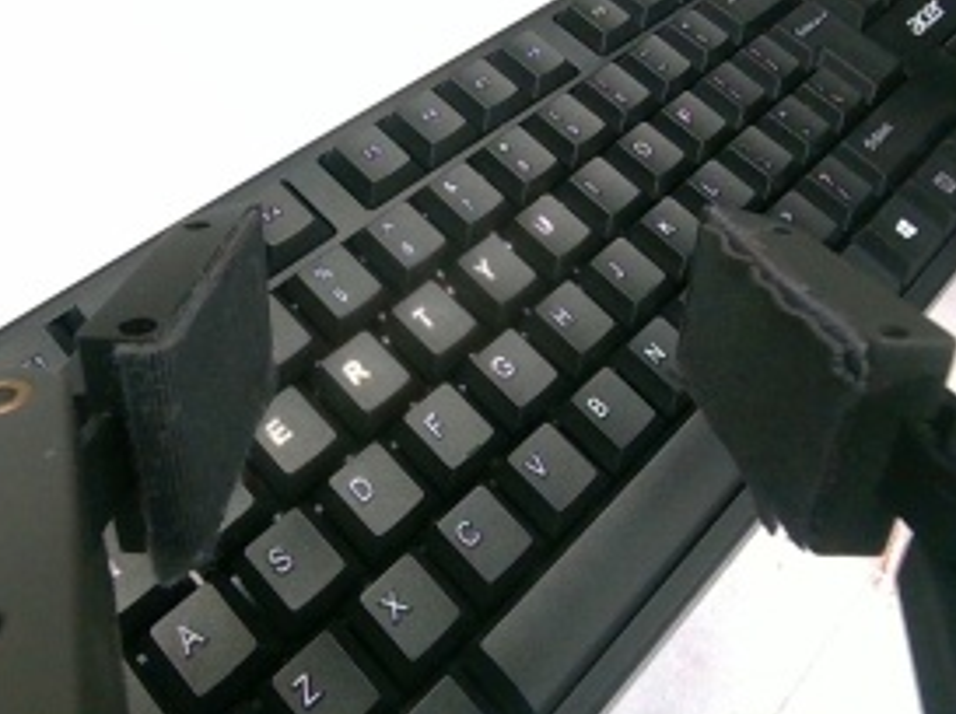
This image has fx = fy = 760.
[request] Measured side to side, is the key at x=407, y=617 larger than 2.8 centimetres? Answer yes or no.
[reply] no
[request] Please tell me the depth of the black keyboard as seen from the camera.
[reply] About 21 centimetres.
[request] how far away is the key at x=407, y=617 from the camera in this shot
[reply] Estimated at 13 centimetres.
